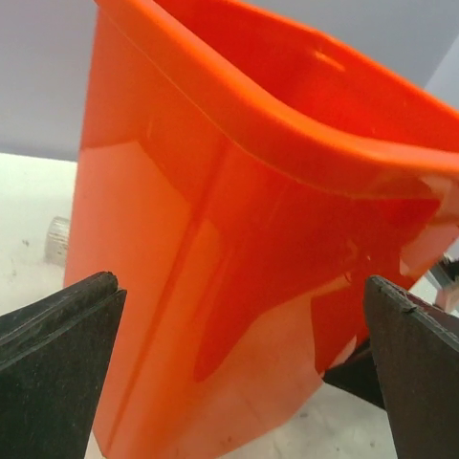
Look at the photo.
- What's the range from the camera to the bin @ <285, 177>, in cm? Number only.
= 16.8
- What lateral offset separates the bin @ <285, 177> from the gripper's fingertips, in cm?
= right by 1.7
